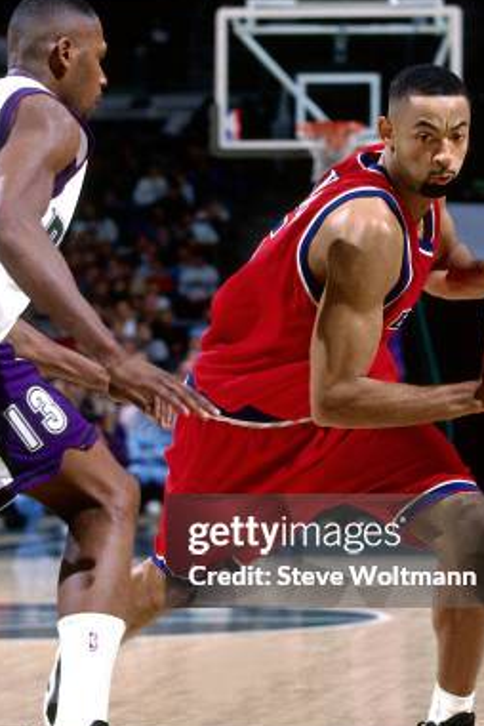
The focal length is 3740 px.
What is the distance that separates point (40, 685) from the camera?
13.1 metres

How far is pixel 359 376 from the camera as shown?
9.01 m

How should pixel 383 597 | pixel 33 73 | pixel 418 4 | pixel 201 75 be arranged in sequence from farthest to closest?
pixel 201 75
pixel 418 4
pixel 383 597
pixel 33 73

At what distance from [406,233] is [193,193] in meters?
27.1

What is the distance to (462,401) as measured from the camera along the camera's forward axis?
864 cm

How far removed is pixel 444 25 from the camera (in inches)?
999

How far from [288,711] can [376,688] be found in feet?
3.17

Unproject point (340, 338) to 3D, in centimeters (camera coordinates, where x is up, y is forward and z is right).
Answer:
(6, 898, 24)

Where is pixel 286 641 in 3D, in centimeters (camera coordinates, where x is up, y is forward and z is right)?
(-117, 1568, 19)

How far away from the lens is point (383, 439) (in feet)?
31.8

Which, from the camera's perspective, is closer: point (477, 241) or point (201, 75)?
point (477, 241)

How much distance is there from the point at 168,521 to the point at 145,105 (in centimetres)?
2989

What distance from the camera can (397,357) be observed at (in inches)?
1031

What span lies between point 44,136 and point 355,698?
4633 millimetres

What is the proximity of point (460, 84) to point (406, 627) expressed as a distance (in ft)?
25.5

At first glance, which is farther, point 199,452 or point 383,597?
point 383,597

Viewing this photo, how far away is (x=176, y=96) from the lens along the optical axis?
39.3 m

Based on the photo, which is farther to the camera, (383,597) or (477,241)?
(477,241)

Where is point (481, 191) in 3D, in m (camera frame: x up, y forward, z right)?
(1.41, 30.68, 1.96)

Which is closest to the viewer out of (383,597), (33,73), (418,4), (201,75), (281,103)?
(33,73)

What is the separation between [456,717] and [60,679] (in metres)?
1.59

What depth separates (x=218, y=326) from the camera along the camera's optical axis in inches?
398

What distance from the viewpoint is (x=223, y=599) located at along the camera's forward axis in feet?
60.2
